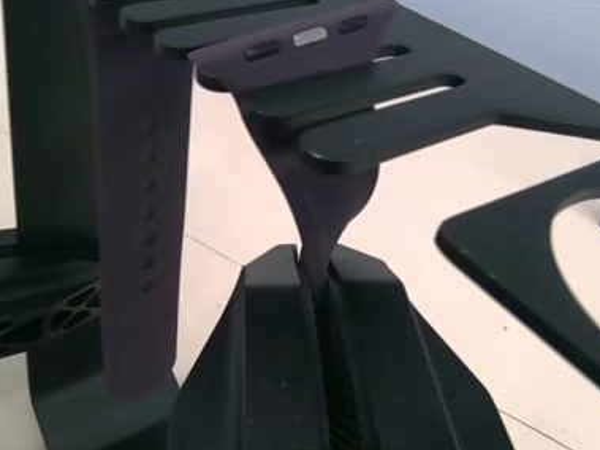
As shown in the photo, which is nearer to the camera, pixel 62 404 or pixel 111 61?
pixel 111 61

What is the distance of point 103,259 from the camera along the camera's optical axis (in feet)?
0.444

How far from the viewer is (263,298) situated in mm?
75

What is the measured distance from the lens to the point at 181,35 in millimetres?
75

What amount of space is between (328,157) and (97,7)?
0.049 m

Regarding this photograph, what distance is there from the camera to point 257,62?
0.232 feet

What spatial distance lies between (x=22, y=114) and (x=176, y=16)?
0.088 m

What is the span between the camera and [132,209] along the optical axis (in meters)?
0.129

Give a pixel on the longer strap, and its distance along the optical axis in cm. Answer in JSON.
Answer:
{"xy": [138, 217], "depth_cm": 13.2}

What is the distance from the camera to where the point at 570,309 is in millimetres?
63

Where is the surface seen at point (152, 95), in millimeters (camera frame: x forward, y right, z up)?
(110, -27, 23)

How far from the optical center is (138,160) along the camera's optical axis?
4.71 inches

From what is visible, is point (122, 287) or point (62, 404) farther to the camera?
point (62, 404)

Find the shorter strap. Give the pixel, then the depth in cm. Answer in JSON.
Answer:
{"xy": [306, 160], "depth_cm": 6.3}

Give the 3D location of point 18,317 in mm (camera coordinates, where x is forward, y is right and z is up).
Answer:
(142, -67, -22)

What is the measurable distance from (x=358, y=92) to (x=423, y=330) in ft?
0.094

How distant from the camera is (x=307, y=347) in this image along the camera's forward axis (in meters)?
0.069

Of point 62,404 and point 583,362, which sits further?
point 62,404
